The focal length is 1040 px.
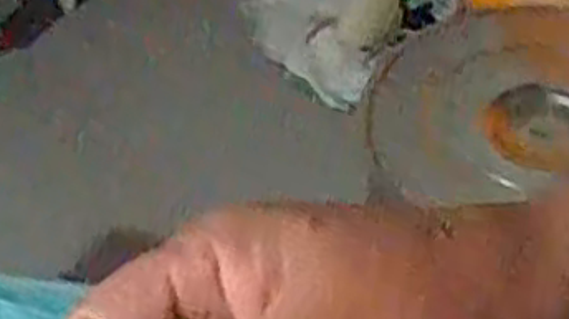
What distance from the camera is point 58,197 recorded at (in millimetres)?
2147

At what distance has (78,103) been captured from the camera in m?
2.108

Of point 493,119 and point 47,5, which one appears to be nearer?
point 493,119

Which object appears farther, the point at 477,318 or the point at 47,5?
the point at 47,5

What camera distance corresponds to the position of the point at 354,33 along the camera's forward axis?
1968 millimetres

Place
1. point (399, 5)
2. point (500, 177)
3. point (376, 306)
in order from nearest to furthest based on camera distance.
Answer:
point (376, 306)
point (500, 177)
point (399, 5)

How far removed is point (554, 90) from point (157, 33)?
0.988 m

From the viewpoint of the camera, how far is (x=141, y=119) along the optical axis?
7.026ft

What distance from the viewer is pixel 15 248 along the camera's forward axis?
2.152 metres

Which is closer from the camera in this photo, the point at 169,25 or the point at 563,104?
the point at 563,104

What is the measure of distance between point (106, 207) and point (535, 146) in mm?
1122

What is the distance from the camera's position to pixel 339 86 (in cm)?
203.3

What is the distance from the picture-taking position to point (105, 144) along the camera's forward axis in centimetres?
212.2

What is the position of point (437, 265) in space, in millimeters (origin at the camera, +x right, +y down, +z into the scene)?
(37, 26, 252)

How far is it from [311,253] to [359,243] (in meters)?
0.012

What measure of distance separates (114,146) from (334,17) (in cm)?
52.6

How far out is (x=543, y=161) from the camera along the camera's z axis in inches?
50.64

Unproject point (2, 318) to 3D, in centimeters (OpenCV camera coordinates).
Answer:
(-30.1, 17.1, 115.5)

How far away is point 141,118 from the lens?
2143 millimetres

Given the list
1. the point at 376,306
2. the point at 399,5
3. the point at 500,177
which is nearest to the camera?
the point at 376,306

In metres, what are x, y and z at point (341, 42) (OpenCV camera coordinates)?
(0.109, -0.223, 1.972)

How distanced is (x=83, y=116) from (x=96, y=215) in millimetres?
208

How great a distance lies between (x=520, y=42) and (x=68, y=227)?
3.585 feet
